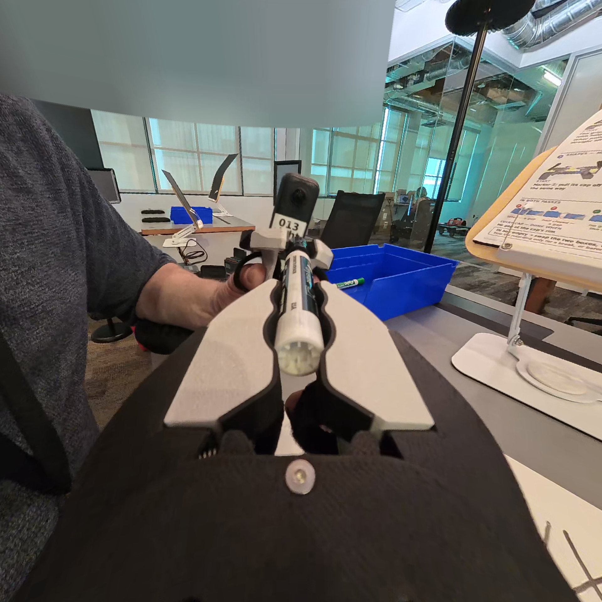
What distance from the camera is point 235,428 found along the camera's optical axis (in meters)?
0.07

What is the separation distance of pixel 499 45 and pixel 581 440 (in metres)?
4.26

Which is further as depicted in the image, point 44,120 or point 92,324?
point 92,324

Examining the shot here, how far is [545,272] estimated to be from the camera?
31.0 centimetres

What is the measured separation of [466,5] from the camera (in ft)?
4.32

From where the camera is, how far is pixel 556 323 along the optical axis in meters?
0.54

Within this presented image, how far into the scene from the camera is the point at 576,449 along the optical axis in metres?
0.26

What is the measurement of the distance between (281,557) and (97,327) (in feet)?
7.66

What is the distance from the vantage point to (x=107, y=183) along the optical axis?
2.39 m

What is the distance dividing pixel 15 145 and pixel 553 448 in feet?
1.80

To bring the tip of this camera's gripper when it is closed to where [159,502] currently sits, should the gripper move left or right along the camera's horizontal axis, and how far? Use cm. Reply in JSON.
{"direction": "left", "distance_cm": 2.5}

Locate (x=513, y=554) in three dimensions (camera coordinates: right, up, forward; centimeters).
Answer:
(3.7, -4.4, 4.4)

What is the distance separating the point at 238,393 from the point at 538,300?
3.07 meters

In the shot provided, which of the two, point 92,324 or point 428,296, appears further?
point 92,324

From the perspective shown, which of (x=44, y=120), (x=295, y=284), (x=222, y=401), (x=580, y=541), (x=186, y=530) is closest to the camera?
(x=186, y=530)

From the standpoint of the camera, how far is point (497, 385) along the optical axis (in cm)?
34.5

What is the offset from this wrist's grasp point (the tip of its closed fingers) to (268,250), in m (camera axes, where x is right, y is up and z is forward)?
(-0.022, 0.028, 0.037)

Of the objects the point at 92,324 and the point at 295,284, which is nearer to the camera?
the point at 295,284

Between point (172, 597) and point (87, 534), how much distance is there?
0.02 metres

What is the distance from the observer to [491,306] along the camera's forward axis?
1.971ft

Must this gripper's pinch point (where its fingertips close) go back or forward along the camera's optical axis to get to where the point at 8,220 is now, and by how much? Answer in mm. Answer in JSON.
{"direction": "forward", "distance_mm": 20}

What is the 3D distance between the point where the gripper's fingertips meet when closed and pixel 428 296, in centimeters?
50.2

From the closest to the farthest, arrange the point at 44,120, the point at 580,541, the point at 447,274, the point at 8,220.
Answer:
the point at 8,220, the point at 580,541, the point at 44,120, the point at 447,274

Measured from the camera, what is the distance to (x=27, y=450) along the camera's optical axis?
157mm

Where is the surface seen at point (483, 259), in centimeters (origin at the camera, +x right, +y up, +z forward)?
(27.1, 6.1, 37.5)

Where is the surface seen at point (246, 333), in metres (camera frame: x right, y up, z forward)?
(-0.020, -0.012, 0.091)

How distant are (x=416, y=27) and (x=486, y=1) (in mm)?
2092
